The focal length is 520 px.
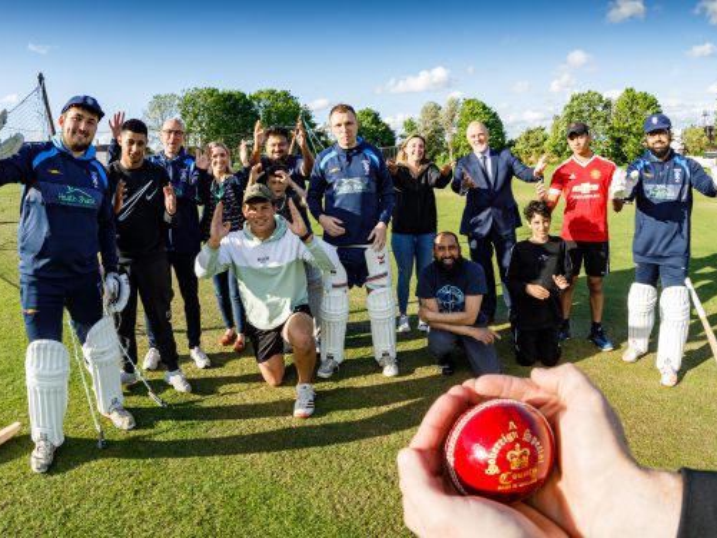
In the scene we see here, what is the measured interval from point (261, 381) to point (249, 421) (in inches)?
29.6

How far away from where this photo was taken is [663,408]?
160 inches

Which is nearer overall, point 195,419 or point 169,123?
point 195,419

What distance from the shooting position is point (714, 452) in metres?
3.45

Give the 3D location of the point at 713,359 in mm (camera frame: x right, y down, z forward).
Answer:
(3375, 864, 4966)

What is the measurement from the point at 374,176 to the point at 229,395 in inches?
94.9

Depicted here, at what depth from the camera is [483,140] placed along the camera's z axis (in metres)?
5.86

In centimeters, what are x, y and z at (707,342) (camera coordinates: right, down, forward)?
(363, 77, 543)

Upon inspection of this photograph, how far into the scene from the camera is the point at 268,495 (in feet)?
10.0

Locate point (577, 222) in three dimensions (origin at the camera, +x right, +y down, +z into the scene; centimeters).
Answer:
(235, -50, 558)

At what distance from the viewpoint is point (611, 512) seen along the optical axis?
133 centimetres

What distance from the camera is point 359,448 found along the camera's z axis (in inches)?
140

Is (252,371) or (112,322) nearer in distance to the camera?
(112,322)

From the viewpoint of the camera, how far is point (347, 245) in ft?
16.4

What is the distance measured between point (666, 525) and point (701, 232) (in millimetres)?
13271

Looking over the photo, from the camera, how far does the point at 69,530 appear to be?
9.14 ft

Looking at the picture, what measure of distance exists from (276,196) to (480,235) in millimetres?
2356

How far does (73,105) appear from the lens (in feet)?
11.6

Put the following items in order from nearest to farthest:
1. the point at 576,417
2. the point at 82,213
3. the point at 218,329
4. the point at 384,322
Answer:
the point at 576,417, the point at 82,213, the point at 384,322, the point at 218,329

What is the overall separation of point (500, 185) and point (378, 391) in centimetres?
280

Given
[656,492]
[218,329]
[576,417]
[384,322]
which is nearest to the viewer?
[656,492]

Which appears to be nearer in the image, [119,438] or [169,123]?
[119,438]

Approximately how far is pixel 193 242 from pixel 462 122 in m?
73.3
